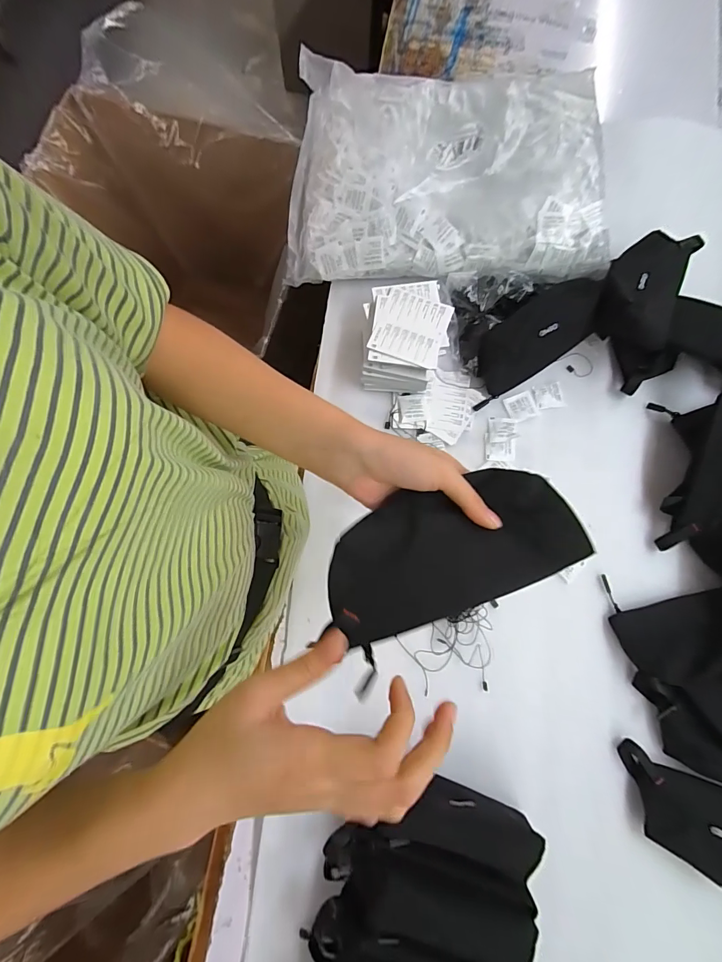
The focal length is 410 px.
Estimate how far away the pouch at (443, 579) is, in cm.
29.6
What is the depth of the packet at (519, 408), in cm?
58.7
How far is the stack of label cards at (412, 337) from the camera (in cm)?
56.5
